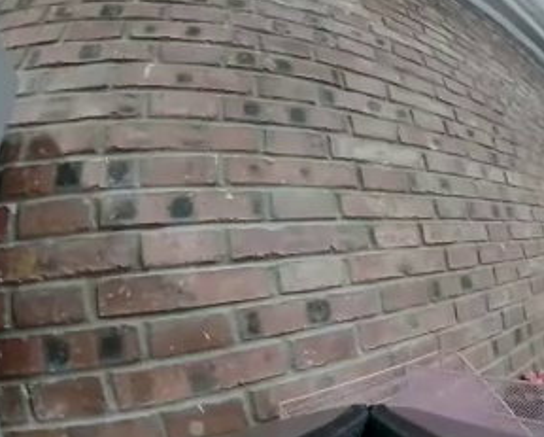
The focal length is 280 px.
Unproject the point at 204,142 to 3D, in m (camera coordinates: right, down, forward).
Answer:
(-0.108, -0.119, 0.469)

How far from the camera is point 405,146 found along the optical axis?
1.915 feet

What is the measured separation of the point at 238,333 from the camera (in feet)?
1.27

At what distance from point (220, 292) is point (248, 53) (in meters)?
0.45

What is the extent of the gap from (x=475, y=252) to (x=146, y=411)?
703mm

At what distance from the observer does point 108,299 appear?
1.200ft

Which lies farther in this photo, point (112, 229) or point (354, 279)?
point (354, 279)

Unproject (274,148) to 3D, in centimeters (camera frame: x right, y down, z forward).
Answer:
(0.2, -11.9, 49.7)

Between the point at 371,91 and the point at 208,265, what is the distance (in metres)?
0.51

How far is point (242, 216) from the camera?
443mm

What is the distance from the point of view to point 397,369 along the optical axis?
0.41 meters

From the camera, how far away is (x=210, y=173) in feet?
1.49

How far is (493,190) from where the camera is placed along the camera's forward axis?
64.3cm

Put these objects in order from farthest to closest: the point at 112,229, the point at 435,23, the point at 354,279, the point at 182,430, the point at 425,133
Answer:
the point at 435,23
the point at 425,133
the point at 354,279
the point at 112,229
the point at 182,430

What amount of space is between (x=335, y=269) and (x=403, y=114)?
0.43 m

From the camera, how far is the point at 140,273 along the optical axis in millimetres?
386

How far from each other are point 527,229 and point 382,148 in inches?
22.70

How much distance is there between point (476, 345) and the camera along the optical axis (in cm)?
46.8

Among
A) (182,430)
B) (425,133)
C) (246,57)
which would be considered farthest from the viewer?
(425,133)

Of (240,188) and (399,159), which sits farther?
(399,159)

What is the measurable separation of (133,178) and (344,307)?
1.227 feet

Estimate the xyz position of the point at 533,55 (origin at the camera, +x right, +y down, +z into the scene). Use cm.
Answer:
(157.1, -117.4, 125.6)
